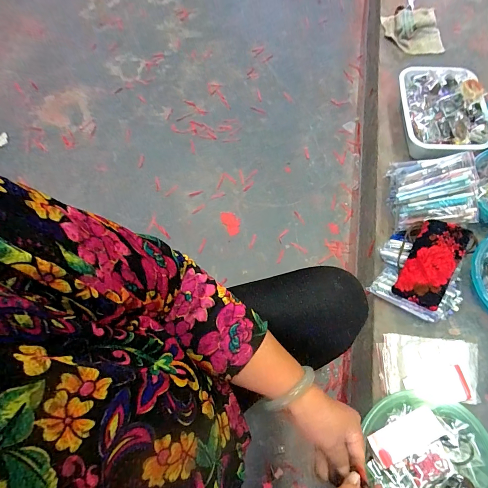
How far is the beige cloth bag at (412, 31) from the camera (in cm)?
101.0
